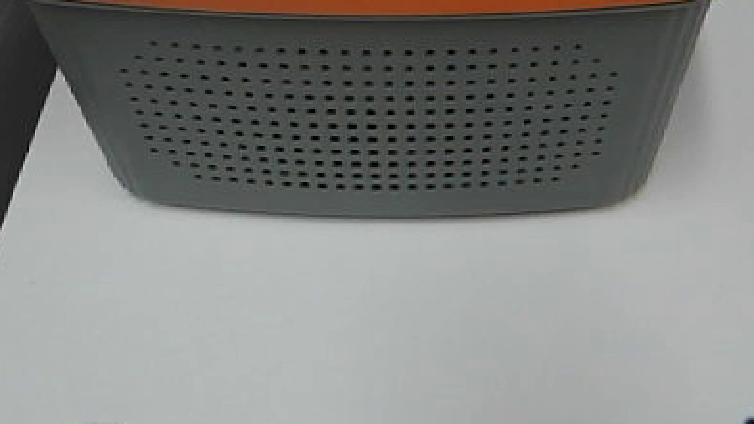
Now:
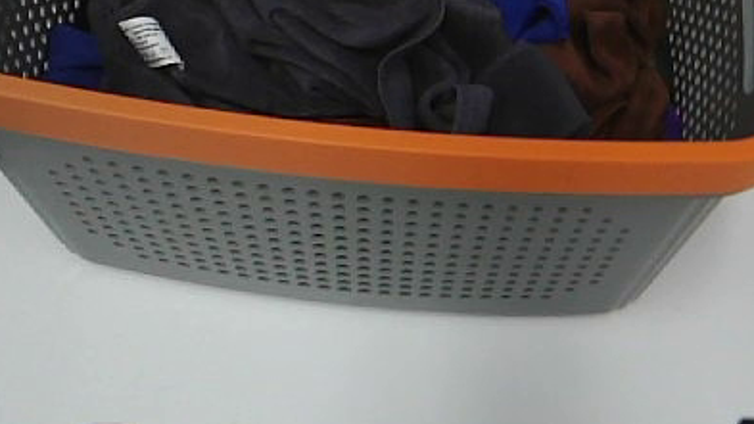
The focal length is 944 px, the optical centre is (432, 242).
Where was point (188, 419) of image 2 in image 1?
[244, 318]
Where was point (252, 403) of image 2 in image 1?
[300, 302]
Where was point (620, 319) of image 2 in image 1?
[626, 212]
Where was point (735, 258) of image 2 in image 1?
[722, 157]
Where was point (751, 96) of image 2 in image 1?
out of view
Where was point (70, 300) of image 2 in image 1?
[131, 235]
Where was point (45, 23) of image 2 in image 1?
hidden
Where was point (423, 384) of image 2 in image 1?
[453, 276]
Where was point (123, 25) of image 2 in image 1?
out of view
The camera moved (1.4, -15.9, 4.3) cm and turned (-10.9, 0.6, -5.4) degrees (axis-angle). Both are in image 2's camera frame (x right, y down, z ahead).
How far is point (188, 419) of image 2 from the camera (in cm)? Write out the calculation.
In image 1: (244, 318)
Lens distortion: small
With the camera's turn undone = (244, 318) rotated by (10.9, -0.6, 5.4) degrees = (235, 119)
Shift in y = 119 - 419 = -300 px
Pixels from centre = 119 - 242 = -123 px
Depth = (focal length * move down - pixels from centre * move ahead) / shift = (944 * (-15.9) - (-123) * 4.3) / (-300) = (-15009.6 - (-528.9)) / (-300) = -14480.7 / (-300) = 48.3 cm
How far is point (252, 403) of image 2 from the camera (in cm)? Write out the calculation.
In image 1: (300, 302)
Lens distortion: small
With the camera's turn undone = (300, 302) rotated by (10.9, -0.6, 5.4) degrees = (292, 109)
Shift in y = 109 - 403 = -294 px
Pixels from centre = 109 - 242 = -133 px
Depth = (focal length * move down - pixels from centre * move ahead) / shift = (944 * (-15.9) - (-133) * 4.3) / (-294) = (-15009.6 - (-571.9)) / (-294) = -14437.7 / (-294) = 49.1 cm
